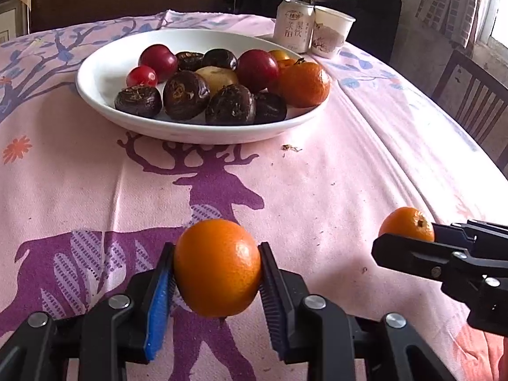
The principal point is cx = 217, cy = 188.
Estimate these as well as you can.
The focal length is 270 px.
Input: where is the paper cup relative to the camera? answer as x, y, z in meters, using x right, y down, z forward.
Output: 0.191, -0.256, 0.370
